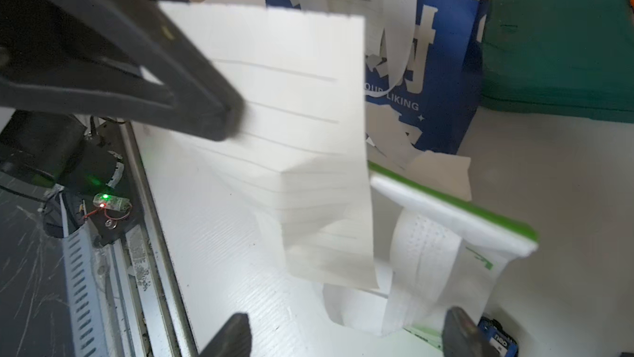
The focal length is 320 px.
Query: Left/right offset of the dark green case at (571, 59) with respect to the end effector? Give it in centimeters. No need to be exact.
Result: 24 cm to the right, roughly.
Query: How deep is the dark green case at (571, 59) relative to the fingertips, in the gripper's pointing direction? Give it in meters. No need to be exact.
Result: Still 0.27 m.
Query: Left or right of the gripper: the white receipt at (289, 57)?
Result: Left, I think.
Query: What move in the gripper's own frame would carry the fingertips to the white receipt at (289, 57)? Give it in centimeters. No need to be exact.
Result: You'd move 1 cm to the left, 7 cm up and 1 cm forward.
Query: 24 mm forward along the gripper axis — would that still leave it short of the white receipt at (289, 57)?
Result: nope
